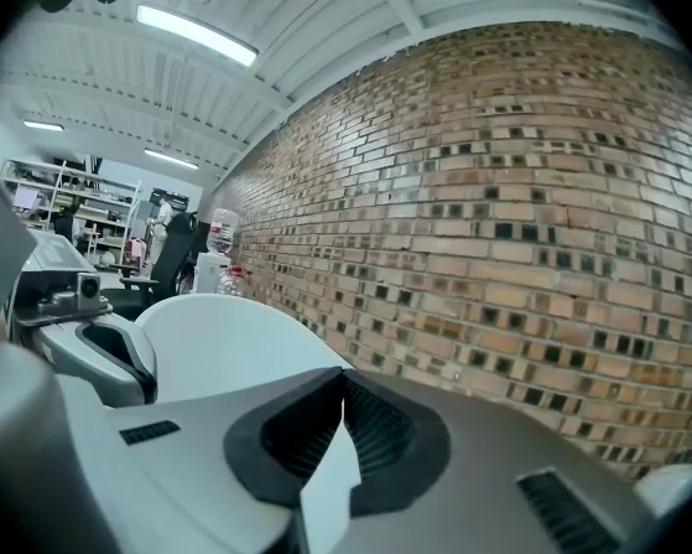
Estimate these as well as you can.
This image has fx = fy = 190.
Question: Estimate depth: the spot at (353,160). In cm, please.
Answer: approx. 82.3 cm

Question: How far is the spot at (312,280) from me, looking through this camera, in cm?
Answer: approx. 88.9 cm

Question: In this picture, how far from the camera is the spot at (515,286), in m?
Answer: approx. 0.387 m

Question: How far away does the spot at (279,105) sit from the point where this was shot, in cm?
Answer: approx. 153.8 cm

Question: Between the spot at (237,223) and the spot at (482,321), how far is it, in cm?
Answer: approx. 198.1 cm

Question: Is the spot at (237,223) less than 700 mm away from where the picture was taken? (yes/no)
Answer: no

